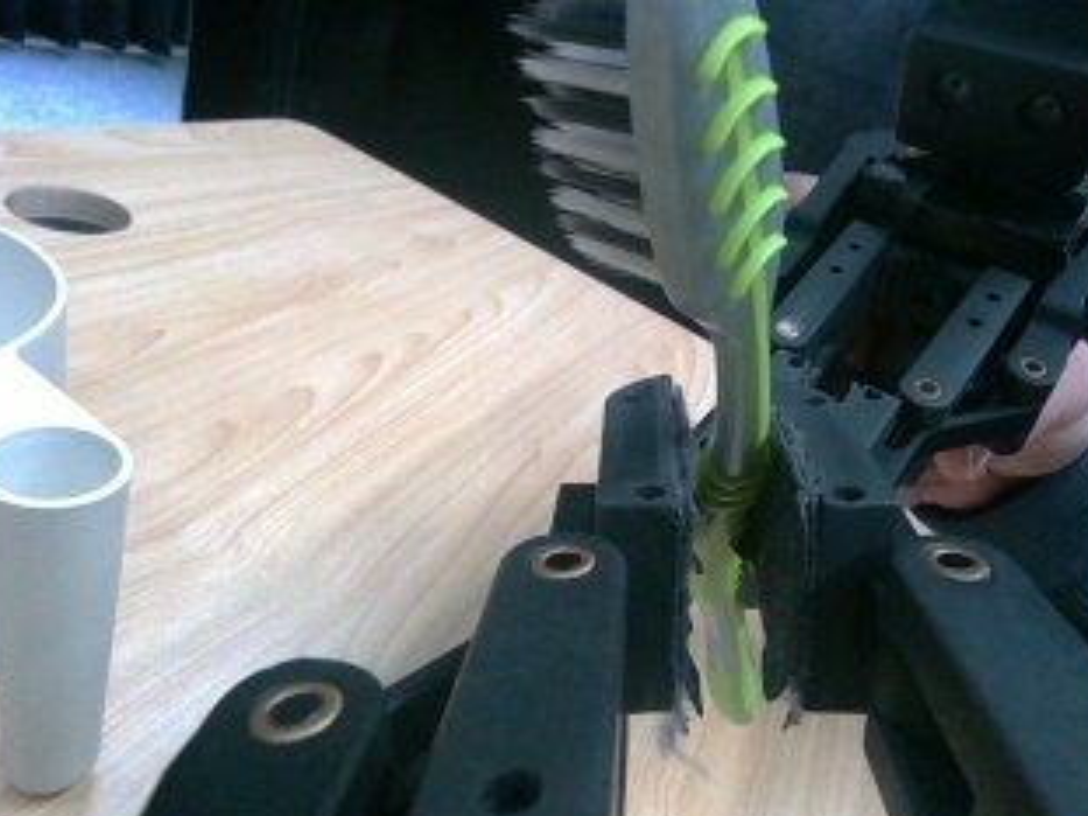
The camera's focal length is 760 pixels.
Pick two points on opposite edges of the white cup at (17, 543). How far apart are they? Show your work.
True size ≈ 12.4 cm
Endpoints: (17, 239), (17, 786)
Size in pixels = 786 − 239 = 547 px
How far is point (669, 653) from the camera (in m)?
0.080
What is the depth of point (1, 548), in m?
0.127
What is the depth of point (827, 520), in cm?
7.7
